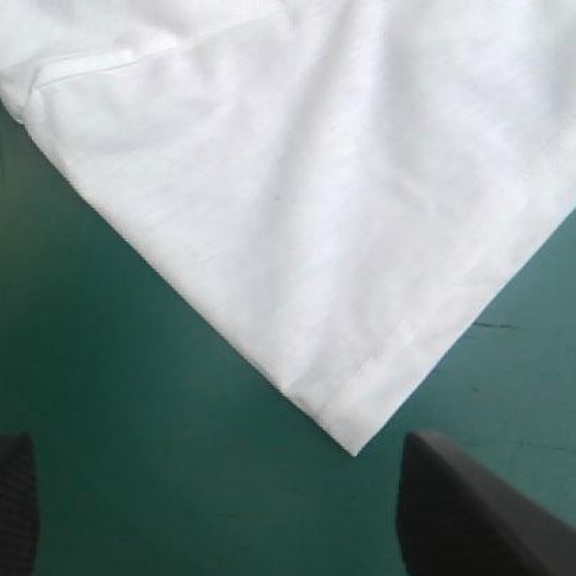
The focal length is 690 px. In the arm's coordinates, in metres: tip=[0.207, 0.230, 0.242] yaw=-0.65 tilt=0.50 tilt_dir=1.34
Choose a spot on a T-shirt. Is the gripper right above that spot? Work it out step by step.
T-shirt: pixel (318, 183)
Going straight down, the gripper lands at: (291, 420)
Error right in the picture ≈ 0.011 m
Error up in the picture ≈ 0.095 m
Picture right, in the arm's axes = (cos(yaw), sin(yaw)) = (cos(-0.65), sin(-0.65)) = (0.796, -0.605)
Picture up, in the arm's axes = (-sin(yaw), cos(yaw)) = (0.605, 0.796)
Move = error right · picture right + error up · picture up = 0.011 · (0.796, -0.605) + 0.095 · (0.605, 0.796) = (0.066, 0.069) m
New position = tip + move = (0.207, 0.230) + (0.066, 0.069) = (0.273, 0.299) m
Length of the move = √(0.066² + 0.069²) = 0.095 m
Lined up (within 0.02 m)? 0.095 ≥ 0.02, so no
